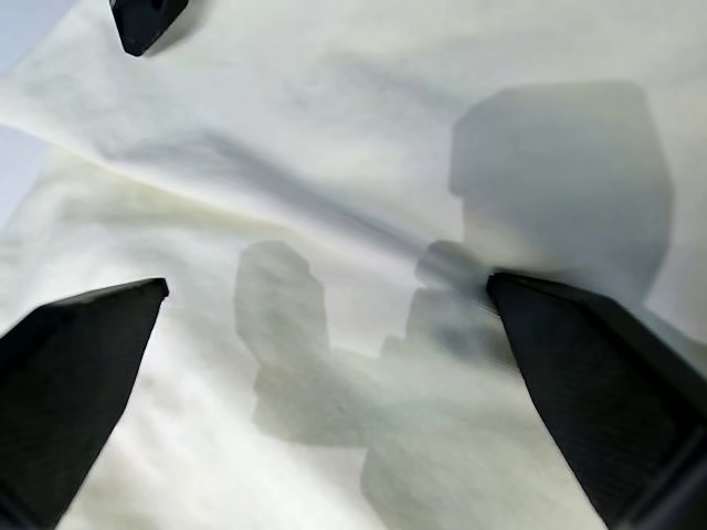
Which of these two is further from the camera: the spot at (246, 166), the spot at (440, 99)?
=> the spot at (246, 166)
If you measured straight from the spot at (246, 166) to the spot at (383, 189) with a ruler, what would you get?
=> 58 millimetres
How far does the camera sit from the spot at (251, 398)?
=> 114 millimetres
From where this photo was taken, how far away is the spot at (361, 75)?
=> 115 millimetres
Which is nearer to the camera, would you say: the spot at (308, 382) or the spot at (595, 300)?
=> the spot at (595, 300)
